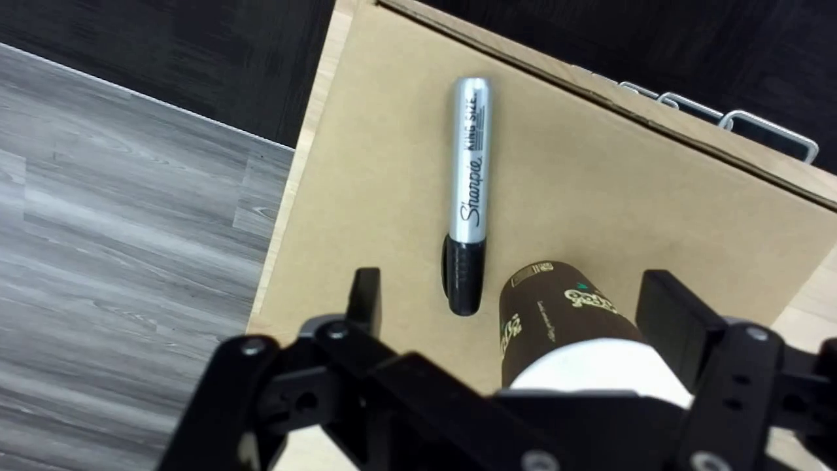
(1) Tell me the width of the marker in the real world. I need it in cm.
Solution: 2.0
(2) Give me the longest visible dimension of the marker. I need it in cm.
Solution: 13.7
